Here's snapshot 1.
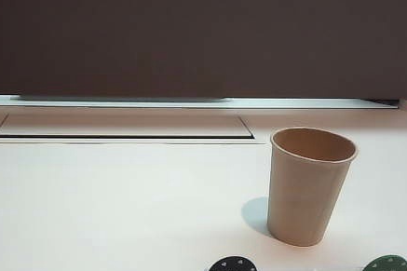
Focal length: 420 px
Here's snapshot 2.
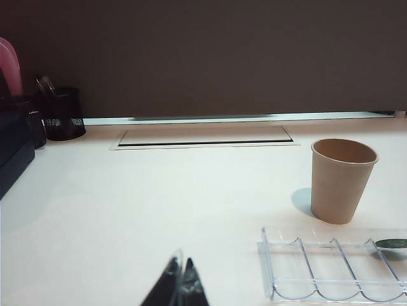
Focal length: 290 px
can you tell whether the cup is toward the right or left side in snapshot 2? right
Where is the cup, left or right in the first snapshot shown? right
